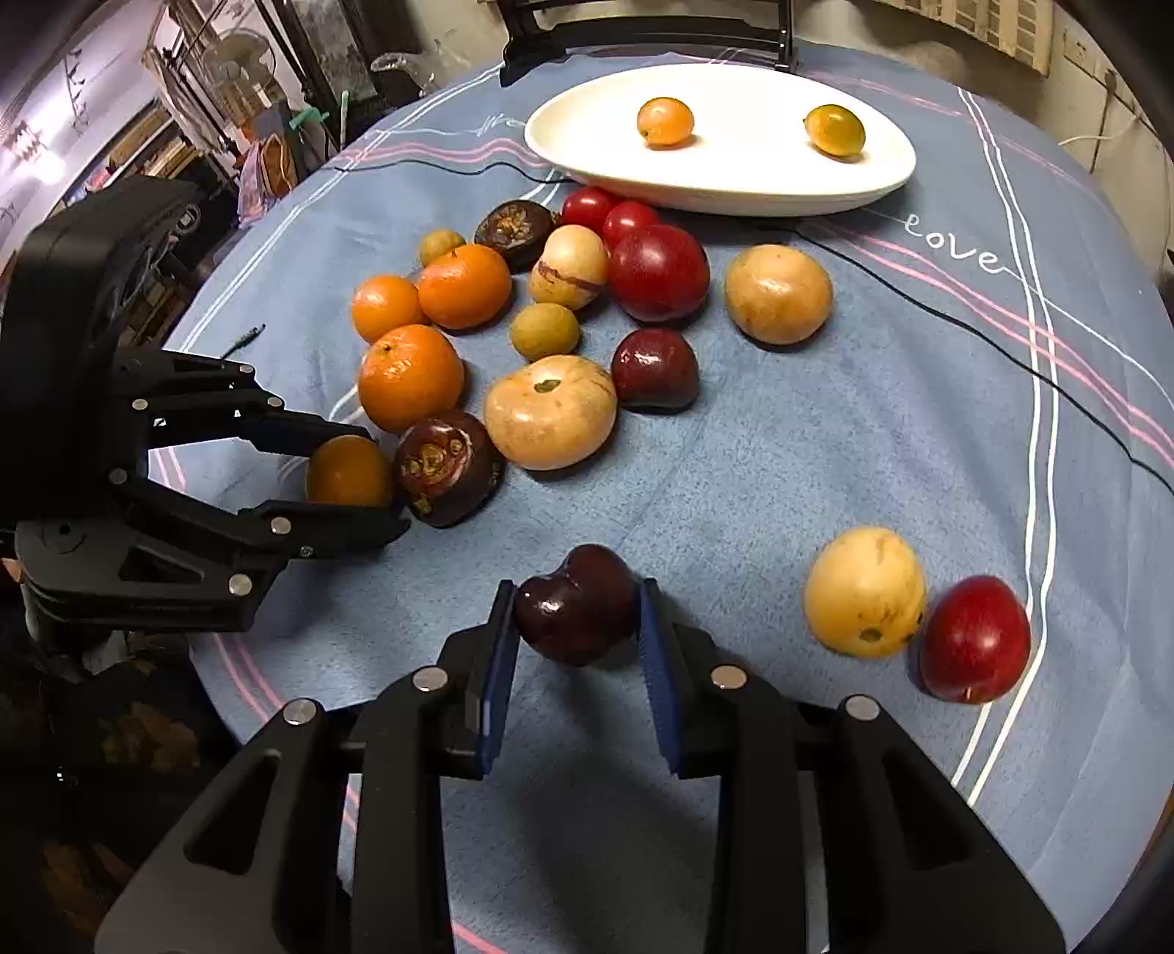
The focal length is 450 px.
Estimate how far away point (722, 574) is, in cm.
13.3
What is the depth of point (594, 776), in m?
0.115
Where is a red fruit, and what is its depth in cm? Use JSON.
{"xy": [658, 273], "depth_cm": 15.7}
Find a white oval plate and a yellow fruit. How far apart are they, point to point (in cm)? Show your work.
White oval plate: at (752, 160), depth ≈ 21.3 cm
Yellow fruit: at (544, 329), depth ≈ 17.1 cm
Gap across the image ≈ 18.3 cm
Depth gap = 21.3 − 17.1 = 4.2 cm
Straight-line distance = √(gap across the image² + depth gap²) = √(18.3² + 4.2²) = 18.8 cm
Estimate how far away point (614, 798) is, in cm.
11.1
